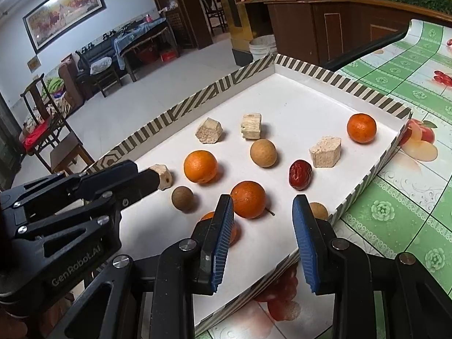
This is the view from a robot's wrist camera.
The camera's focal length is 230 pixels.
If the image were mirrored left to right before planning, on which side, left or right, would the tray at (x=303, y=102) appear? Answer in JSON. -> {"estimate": "left"}
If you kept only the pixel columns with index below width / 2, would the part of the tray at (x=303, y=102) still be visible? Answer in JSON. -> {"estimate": "no"}
